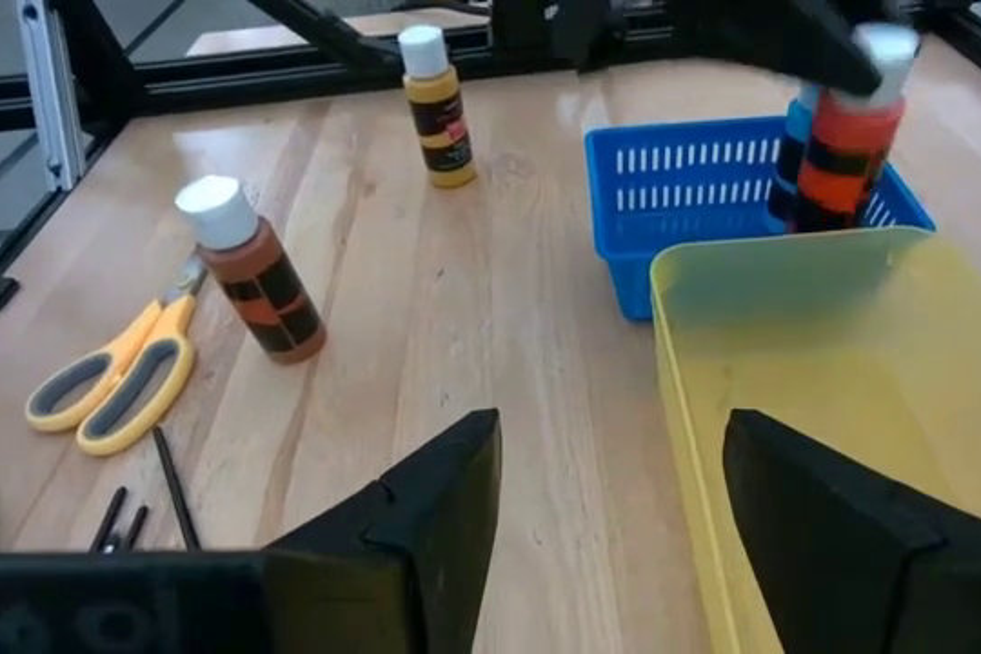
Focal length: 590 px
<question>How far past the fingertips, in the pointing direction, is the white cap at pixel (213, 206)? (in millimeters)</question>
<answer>153 mm</answer>
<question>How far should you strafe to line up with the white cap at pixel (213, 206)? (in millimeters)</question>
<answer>left: 154 mm</answer>
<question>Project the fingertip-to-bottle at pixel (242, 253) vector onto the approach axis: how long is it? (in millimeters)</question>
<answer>161 mm</answer>
